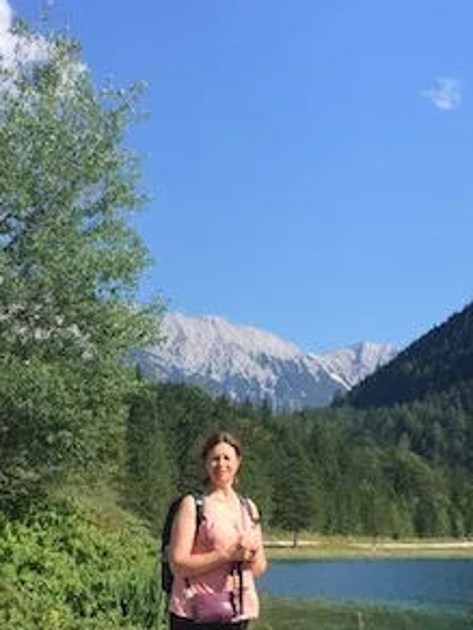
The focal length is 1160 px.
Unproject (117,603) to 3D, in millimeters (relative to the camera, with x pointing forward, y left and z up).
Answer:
(19815, 2069, -4993)

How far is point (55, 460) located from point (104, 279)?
3.41m

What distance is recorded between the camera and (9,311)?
20502mm

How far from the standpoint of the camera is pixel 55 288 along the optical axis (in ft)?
67.8

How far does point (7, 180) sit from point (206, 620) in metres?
15.8

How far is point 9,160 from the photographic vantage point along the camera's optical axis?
20.5 meters

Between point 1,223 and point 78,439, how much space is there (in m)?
3.98

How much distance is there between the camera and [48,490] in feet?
68.2

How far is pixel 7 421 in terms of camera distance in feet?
64.8

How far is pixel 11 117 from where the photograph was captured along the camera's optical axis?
2110cm

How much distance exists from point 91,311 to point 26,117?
11.5ft

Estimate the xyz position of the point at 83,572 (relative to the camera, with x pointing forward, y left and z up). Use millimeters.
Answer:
(19837, 2660, -4459)

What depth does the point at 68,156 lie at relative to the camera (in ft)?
69.1

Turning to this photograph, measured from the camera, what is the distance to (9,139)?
2072 centimetres

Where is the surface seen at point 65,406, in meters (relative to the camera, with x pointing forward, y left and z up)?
(19.75, 2.89, -1.57)

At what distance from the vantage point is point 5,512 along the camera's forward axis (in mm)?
20599
